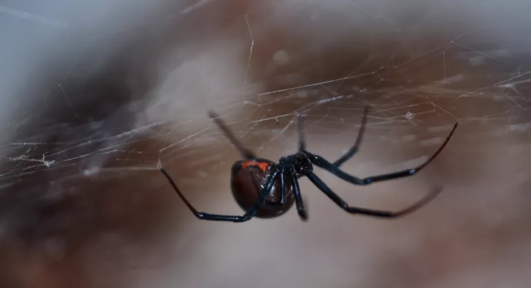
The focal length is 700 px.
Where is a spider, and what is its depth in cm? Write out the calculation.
Position in the image: (283, 179)
Edges: (171, 184), (440, 188)
Size in the image = √((440 - 171)² + (188 - 184)²) = 269 px
True size ≈ 3.3 cm
Depth = focal length × true size / size in the image = 700 × 3.3 / 269 = 8.6 cm
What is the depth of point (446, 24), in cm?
10.4
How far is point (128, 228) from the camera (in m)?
0.113
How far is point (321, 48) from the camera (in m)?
0.109
